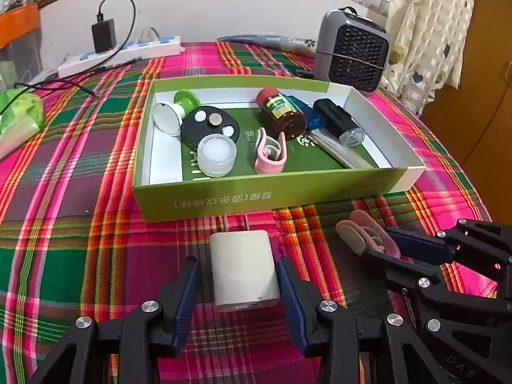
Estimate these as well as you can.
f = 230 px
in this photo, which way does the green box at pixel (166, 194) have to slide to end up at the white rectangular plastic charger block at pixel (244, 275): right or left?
right
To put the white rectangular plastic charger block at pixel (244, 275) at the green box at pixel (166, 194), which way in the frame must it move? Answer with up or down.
up
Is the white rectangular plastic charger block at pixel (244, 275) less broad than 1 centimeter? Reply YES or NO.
NO
